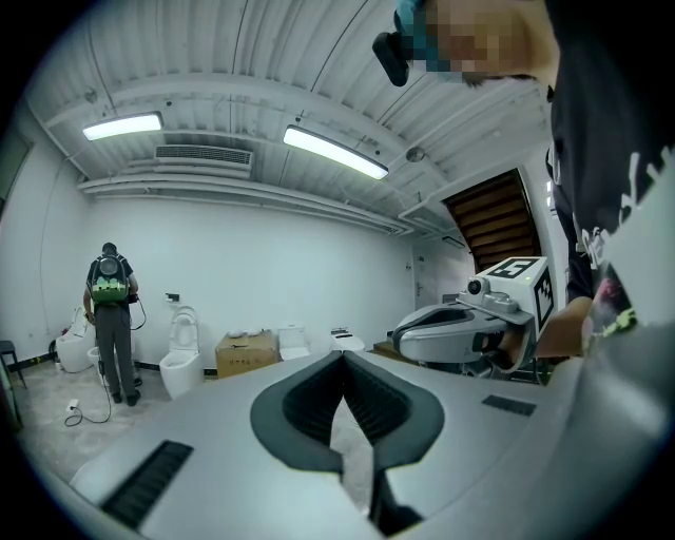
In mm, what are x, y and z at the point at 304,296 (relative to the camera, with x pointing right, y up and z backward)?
(-542, -426, -2456)

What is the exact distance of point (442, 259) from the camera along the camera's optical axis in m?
4.517

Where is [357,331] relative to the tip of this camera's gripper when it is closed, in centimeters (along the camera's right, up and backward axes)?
(33.2, -108.2, -268.1)

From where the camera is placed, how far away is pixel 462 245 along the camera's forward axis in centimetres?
405.5

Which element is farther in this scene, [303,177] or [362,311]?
[362,311]

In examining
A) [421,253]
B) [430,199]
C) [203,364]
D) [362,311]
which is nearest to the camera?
[203,364]

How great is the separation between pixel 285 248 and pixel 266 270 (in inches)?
18.03

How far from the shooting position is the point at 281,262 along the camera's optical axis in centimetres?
236.3

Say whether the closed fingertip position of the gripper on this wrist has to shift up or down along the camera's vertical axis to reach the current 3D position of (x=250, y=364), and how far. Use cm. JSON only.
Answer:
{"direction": "down", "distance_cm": 84.6}

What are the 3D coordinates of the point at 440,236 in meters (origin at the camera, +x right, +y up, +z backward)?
(2.674, 0.878, -3.707)

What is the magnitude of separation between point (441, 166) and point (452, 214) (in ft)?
3.312

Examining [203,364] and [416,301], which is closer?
[203,364]

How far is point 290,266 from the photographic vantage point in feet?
7.953

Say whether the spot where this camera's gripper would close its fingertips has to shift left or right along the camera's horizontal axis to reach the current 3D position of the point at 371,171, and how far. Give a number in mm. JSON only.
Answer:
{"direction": "right", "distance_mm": 382}

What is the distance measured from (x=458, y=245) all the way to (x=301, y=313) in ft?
15.362

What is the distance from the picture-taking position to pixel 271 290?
88.33 inches

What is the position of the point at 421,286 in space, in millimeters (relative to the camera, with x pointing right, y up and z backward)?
(2135, -420, -3805)

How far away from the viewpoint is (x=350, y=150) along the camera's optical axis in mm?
1394

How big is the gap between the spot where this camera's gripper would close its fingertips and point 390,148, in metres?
2.036

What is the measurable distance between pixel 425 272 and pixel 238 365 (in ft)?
14.348

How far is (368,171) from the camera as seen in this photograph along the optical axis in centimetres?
166.3

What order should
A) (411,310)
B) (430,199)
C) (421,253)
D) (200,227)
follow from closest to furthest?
(200,227) → (430,199) → (411,310) → (421,253)

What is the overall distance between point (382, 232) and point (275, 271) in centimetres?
239.0

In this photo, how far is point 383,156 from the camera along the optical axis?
1799 mm

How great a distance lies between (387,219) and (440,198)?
3.286 ft

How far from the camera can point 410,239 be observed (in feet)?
12.678

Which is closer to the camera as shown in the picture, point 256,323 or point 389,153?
point 389,153
